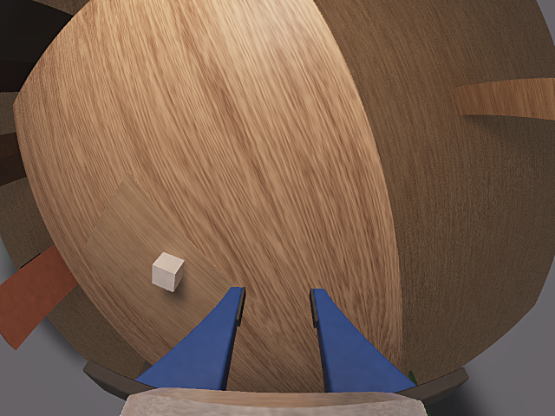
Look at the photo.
**Question:** Check: the block @ 167,271 lies to the left of the end effector? Write 1 for yes and 0 for no.
**Answer:** 1

**Question:** Relative to my fingertips, how far to the side is the spot at pixel 106,250? Tell me briefly.
**Answer:** About 0.30 m to the left, I think.

**Question:** Up or down, going by the wrist camera, to point the end effector at the spot at pixel 281,325? Tell me briefly.
**Answer:** Down, in the camera frame.

**Question:** Please report the left/right offset of the spot at pixel 65,115 from the gripper. Tell me briefly.
**Answer:** From here, 0.35 m to the left.

**Question:** Estimate how much forward motion is left before the fingertips come level with the block @ 167,271. Tell me briefly.
**Answer:** Around 0.12 m to go.

**Question:** Tell me whether the spot at pixel 65,115 is above or below the gripper axis in the wrist view, and how far. Tell me briefly.
**Answer:** Approximately 0.14 m up.

**Question:** Work out how far the spot at pixel 281,325 is from the camera's viewpoint. Tell me briefly.
**Answer:** Around 0.33 m.

